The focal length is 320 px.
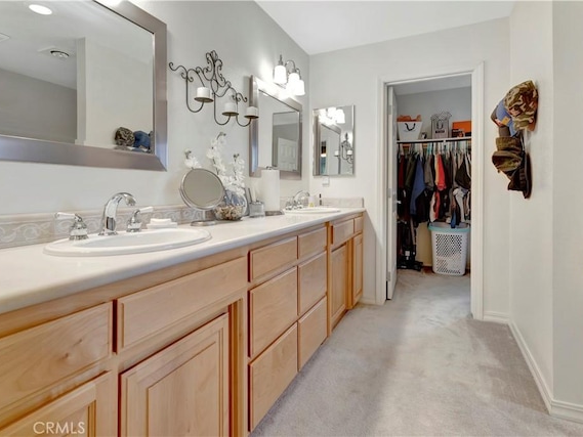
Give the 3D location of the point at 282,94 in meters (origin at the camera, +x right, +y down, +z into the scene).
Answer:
(-0.07, -0.99, 2.54)

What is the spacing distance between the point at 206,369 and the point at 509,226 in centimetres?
242

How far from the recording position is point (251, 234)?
1.16 meters

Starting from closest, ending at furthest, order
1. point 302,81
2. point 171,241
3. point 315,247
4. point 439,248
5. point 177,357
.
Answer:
point 177,357
point 171,241
point 315,247
point 302,81
point 439,248

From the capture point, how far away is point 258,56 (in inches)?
88.5

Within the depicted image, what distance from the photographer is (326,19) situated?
242 centimetres

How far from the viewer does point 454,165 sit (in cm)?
385

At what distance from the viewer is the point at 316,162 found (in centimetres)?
300

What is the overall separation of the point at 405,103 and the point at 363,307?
2975 mm

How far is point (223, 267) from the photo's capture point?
103cm

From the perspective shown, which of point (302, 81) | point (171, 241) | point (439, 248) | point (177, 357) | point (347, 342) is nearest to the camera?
point (177, 357)

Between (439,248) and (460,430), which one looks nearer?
(460,430)

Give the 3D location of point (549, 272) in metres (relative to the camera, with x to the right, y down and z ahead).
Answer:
(1.20, 0.25, 1.46)

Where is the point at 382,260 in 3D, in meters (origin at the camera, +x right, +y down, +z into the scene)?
(0.82, 0.38, 2.83)

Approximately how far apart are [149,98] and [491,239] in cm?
255

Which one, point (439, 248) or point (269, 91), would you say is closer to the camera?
point (269, 91)

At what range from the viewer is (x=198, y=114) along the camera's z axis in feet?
5.61

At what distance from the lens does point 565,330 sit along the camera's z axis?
1.40m

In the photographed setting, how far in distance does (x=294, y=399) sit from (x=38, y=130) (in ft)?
4.99

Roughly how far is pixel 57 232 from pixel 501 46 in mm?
3055

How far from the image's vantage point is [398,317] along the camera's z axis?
2532mm

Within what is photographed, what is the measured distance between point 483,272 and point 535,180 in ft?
3.35

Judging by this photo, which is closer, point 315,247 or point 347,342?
point 315,247
